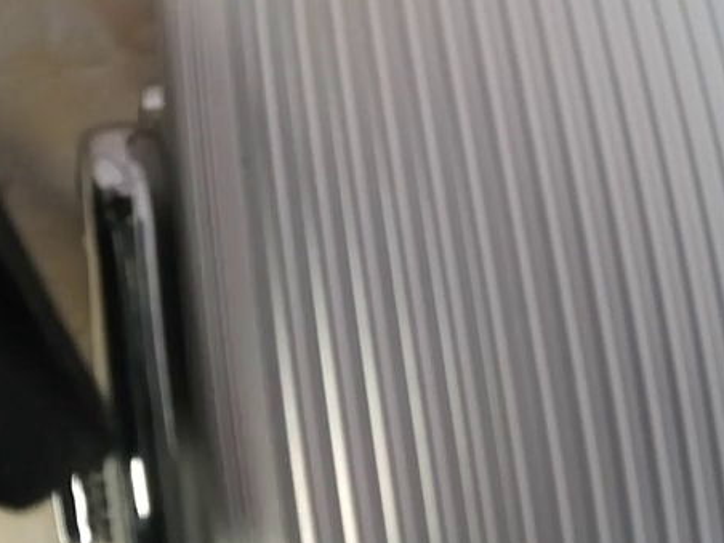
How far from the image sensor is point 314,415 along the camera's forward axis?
0.09 meters

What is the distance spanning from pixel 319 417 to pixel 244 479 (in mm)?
11

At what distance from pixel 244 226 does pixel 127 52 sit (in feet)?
0.28

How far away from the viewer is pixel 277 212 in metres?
0.09

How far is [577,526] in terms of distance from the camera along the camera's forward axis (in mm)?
92

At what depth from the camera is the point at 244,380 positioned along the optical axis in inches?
3.51

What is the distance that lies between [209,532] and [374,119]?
0.169 feet

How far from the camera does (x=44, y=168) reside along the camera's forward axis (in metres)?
0.15

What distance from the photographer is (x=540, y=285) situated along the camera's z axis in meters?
0.10

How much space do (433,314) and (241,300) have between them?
0.072ft

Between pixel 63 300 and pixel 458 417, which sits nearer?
pixel 458 417

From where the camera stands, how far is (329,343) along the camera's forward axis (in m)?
0.09

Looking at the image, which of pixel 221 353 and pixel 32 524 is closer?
pixel 221 353

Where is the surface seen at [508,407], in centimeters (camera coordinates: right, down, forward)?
(1.7, 1.6, 9.3)

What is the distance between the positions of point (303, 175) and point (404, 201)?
0.01m

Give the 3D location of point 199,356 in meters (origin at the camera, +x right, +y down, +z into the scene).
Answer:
(-0.018, 0.010, 0.091)

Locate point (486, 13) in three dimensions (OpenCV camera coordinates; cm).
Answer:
(1.6, -3.3, 10.1)

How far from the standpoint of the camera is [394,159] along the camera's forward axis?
96mm

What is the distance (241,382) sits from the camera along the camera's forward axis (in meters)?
0.09
